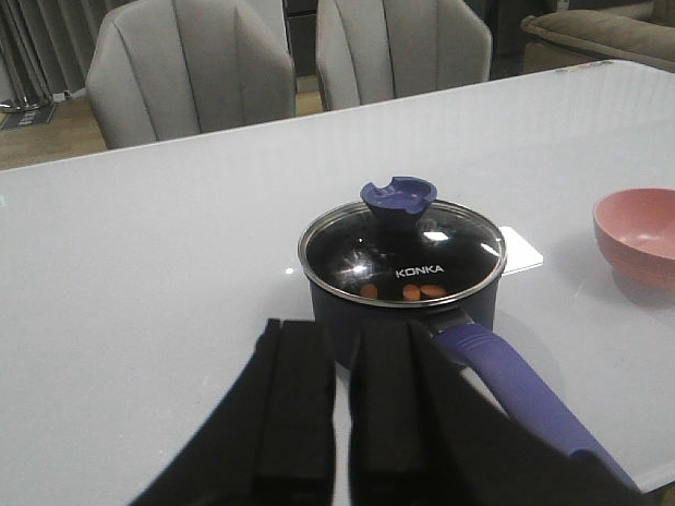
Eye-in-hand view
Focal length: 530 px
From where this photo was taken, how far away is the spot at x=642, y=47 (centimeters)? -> Depth: 149.9 cm.
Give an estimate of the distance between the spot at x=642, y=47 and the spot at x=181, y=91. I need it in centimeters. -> Just about 128.2 cm.
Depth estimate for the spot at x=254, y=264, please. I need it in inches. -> It's roughly 23.4 in from the lens.
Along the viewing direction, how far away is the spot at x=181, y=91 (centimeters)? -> I'd say 134.8 cm.
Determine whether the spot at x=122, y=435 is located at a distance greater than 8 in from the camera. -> yes
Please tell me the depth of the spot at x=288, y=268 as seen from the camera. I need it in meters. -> Approximately 0.582 m.
